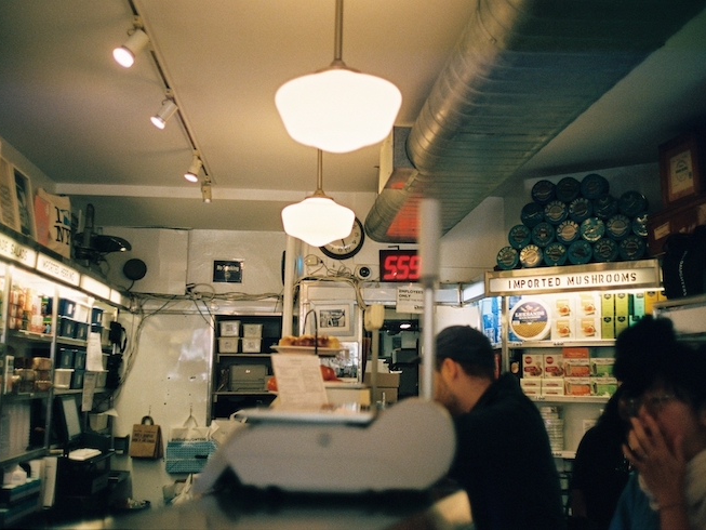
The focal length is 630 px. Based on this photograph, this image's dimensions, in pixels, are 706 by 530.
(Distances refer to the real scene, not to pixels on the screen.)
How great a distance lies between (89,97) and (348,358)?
3.50 meters

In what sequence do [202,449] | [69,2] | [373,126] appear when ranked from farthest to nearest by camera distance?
[202,449] > [69,2] > [373,126]

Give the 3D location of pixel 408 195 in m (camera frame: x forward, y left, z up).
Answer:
(4.98, -0.44, 0.56)

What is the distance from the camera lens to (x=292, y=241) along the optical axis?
18.0 feet

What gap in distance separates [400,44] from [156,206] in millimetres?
4035

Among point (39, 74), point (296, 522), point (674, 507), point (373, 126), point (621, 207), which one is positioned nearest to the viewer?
point (296, 522)

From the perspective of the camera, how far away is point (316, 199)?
389cm

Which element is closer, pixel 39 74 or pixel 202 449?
pixel 39 74

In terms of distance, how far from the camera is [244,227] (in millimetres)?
7827

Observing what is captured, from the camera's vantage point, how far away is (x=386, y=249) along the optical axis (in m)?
6.99

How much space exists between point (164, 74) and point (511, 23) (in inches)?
99.2

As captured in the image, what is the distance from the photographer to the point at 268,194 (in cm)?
676

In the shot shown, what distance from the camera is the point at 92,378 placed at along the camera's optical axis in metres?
6.78

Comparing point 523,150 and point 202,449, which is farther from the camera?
point 202,449

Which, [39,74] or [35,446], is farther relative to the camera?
[35,446]

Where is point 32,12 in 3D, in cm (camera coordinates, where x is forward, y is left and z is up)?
(359, 183, 144)

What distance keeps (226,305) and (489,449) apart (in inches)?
235

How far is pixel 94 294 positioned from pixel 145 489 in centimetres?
245

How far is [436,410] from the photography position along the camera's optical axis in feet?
4.23

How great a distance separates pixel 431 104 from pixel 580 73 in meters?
0.94

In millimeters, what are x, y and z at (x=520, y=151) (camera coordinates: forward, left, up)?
(4128, -1106, 746)

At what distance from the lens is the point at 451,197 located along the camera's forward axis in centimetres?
513

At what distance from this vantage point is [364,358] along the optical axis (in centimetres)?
539
